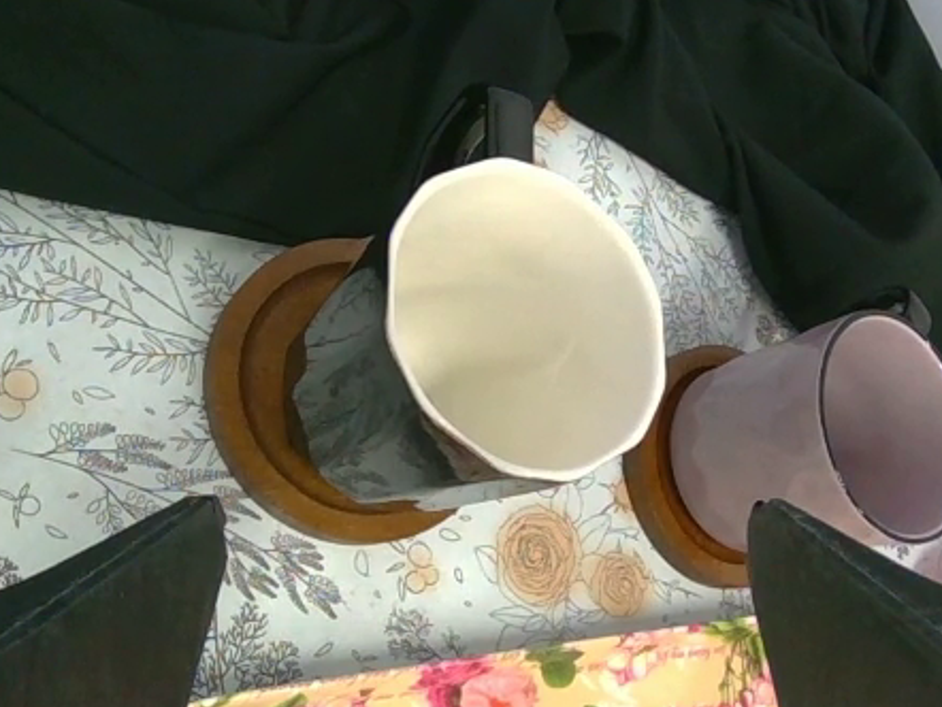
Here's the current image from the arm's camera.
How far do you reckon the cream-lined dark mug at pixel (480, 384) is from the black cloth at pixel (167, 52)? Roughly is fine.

Roughly 15 centimetres.

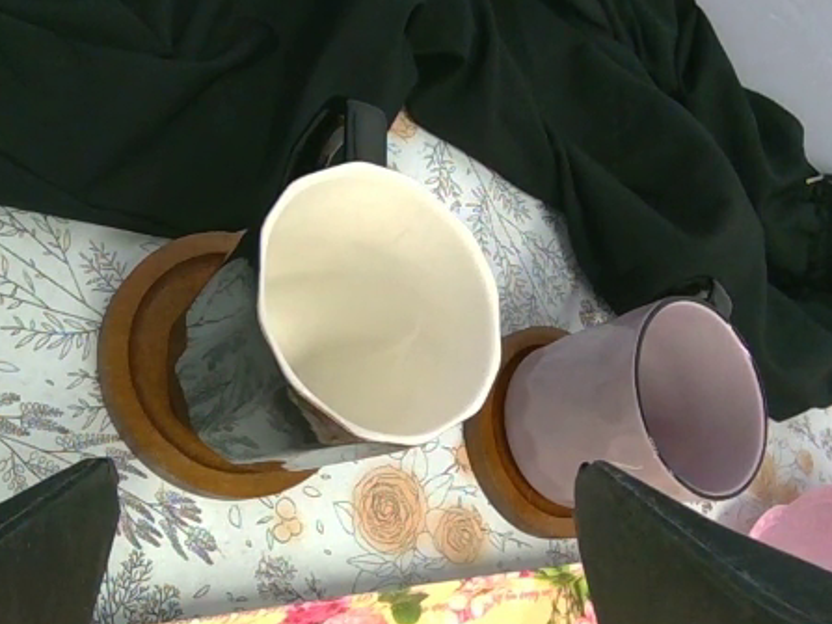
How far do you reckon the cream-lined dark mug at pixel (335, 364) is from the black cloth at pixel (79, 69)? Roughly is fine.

Roughly 14 centimetres.

